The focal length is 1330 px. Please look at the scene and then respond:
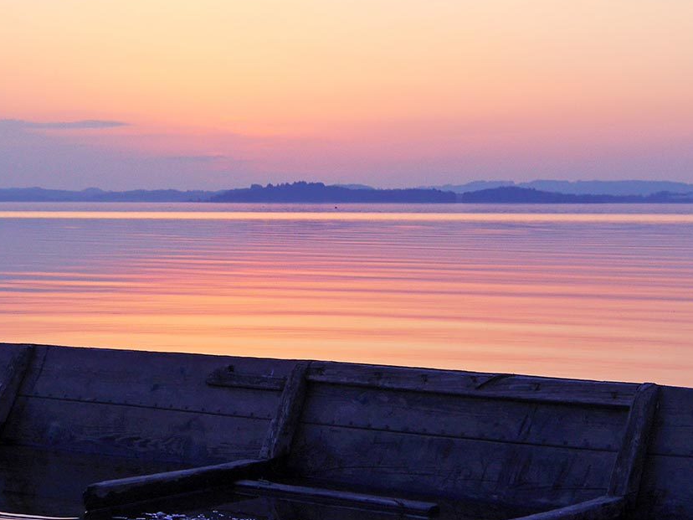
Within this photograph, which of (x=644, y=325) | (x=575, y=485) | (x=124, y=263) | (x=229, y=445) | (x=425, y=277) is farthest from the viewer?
(x=124, y=263)

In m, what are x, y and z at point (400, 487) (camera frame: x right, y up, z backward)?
(0.42, -1.75, -10.17)

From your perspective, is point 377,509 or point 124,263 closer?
point 377,509

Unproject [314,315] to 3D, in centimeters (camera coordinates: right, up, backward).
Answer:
(-63, -109, -2616)

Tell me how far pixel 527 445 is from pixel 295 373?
226cm

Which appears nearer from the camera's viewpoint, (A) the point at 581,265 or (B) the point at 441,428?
(B) the point at 441,428

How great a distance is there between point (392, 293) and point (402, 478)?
2135cm

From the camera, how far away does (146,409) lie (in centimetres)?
1190

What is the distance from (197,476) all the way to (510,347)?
11030 mm

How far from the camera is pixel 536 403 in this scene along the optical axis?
31.5 ft

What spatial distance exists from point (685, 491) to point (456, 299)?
2126 centimetres

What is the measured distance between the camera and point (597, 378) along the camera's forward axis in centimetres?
1773

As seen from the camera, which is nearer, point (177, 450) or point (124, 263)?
point (177, 450)

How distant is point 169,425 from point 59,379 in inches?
63.0

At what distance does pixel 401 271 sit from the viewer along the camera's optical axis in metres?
40.5

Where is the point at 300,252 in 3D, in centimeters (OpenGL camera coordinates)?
(-191, 30, -5528)

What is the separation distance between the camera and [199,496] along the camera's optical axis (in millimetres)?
10502

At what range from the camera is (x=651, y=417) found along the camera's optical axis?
8.97 meters

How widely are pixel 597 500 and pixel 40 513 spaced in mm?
4186

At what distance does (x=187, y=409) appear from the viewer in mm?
11609

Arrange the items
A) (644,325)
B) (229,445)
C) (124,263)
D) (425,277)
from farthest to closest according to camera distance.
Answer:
1. (124,263)
2. (425,277)
3. (644,325)
4. (229,445)

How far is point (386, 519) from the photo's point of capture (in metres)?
9.69

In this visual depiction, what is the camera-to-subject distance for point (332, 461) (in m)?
10.6
